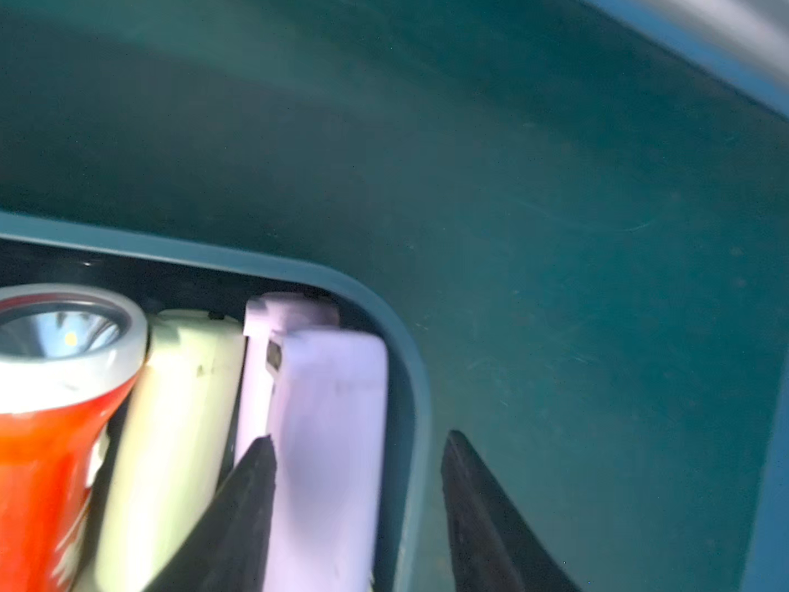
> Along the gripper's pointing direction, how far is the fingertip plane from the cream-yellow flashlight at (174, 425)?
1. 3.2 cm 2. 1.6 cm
1
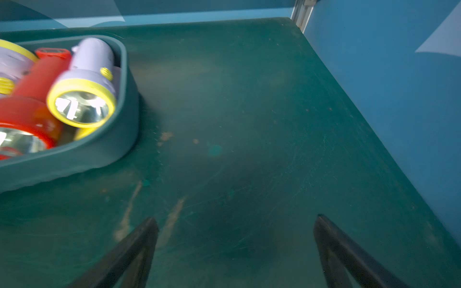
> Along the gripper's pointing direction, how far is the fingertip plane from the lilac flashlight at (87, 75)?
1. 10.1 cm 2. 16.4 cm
1
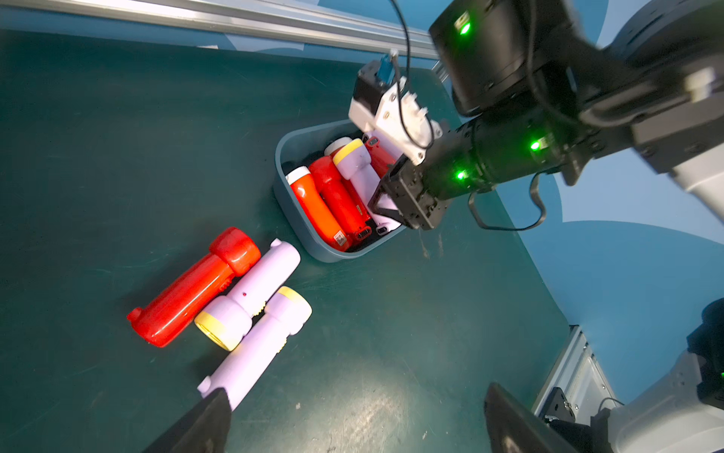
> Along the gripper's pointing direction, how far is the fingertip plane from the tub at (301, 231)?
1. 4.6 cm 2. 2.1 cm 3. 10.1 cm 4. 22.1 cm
4
